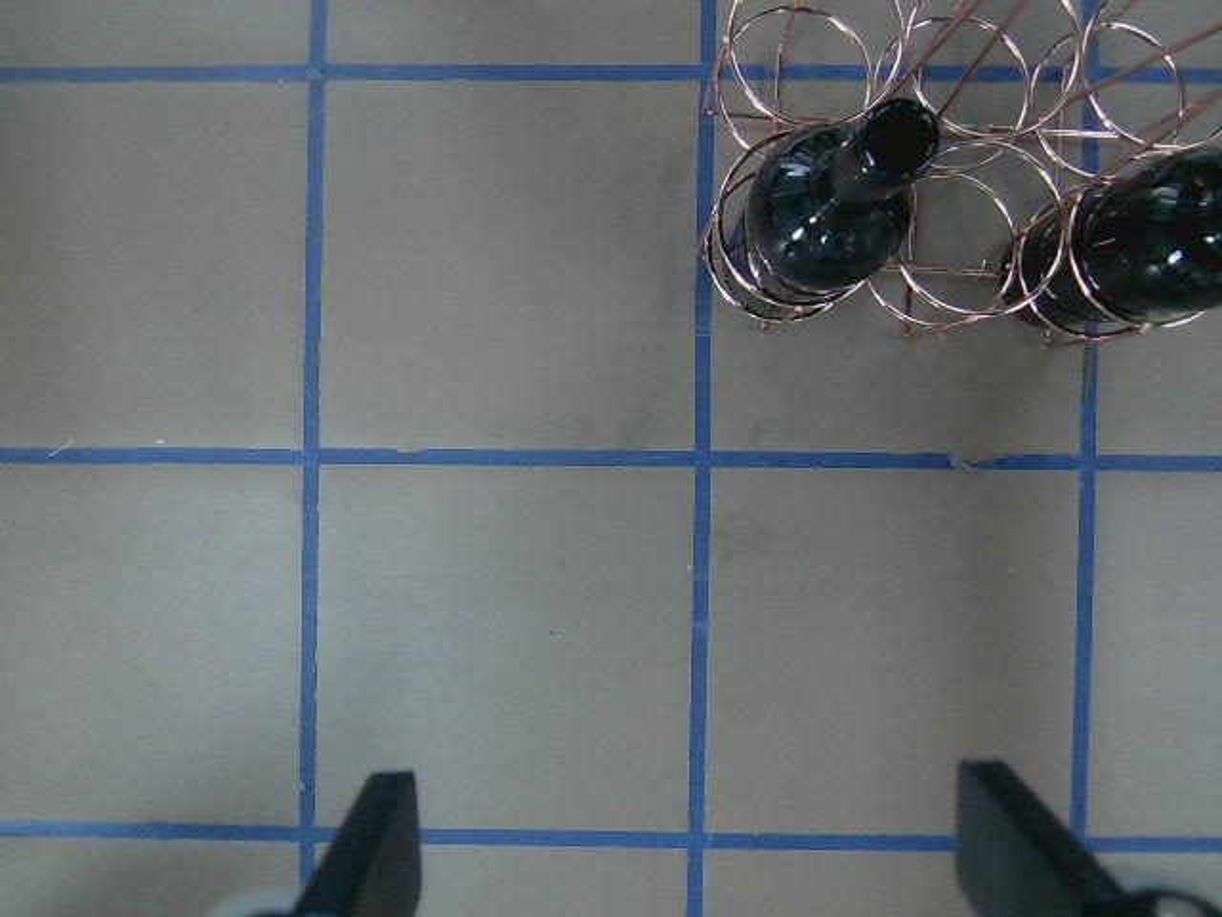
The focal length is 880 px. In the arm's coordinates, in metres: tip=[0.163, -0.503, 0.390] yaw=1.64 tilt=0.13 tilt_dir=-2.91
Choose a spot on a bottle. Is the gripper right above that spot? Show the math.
Bottle: pixel (825, 218)
Going straight down, the gripper lands at: (651, 575)
Offset right in the picture ≈ 0.071 m
Offset up in the picture ≈ 0.162 m
Picture right, in the arm's axes = (cos(yaw), sin(yaw)) = (cos(1.64), sin(1.64)) = (-0.069, 0.998)
Picture up, in the arm's axes = (-sin(yaw), cos(yaw)) = (-0.998, -0.069)
Move = offset right × picture right + offset up × picture up = 0.071 × (-0.069, 0.998) + 0.162 × (-0.998, -0.069) = (-0.167, 0.060) m
Goal = tip + move = (0.163, -0.503) + (-0.167, 0.060) = (-0.004, -0.443) m
Distance to move = √((-0.167)² + 0.060²) = 0.177 m
Lined up (within 0.02 m)? 0.177 ≥ 0.02, so no
